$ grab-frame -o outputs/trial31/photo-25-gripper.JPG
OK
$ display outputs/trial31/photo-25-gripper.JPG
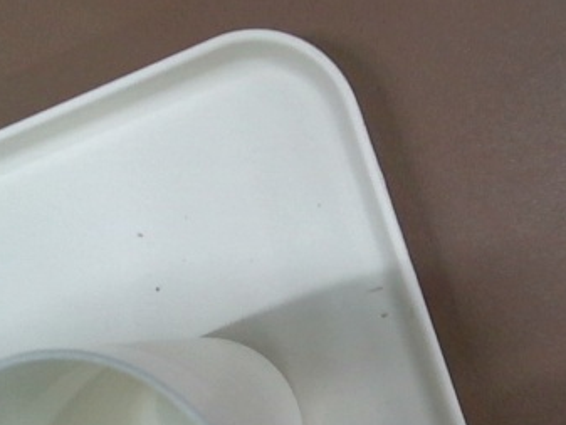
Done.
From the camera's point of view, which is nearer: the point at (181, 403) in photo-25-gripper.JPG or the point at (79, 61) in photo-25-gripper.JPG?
the point at (181, 403) in photo-25-gripper.JPG
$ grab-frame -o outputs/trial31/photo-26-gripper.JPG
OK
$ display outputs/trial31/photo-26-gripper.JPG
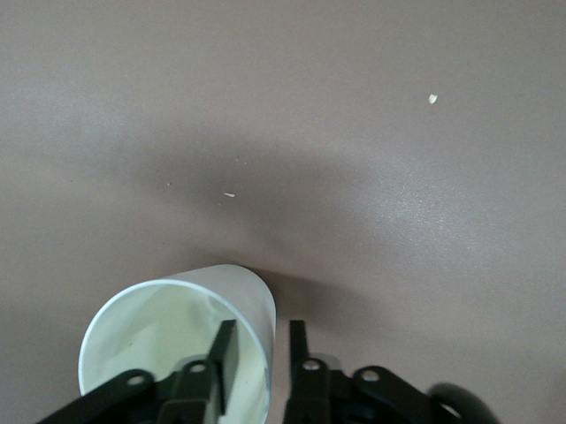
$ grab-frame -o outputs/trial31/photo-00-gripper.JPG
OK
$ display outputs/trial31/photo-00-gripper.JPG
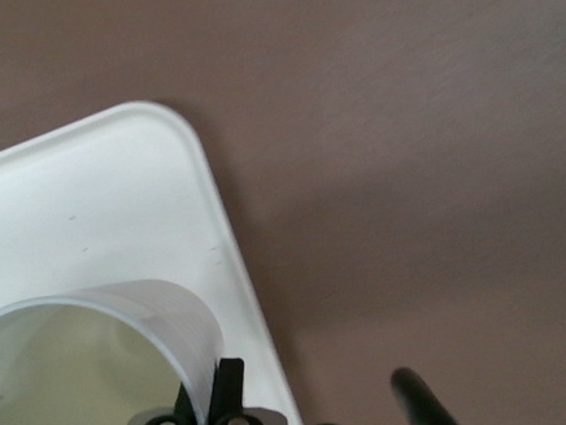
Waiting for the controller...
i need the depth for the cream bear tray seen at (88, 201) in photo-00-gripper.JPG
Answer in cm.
26.1 cm
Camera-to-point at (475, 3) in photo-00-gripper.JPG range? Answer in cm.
24.9 cm
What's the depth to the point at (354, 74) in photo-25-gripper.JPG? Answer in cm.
20.1 cm
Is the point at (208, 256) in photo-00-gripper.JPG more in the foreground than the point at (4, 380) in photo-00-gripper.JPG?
no
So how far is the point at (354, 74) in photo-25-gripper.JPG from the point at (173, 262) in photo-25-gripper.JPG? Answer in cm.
8.2 cm
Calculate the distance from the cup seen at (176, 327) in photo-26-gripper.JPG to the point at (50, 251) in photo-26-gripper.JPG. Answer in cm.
10.4 cm
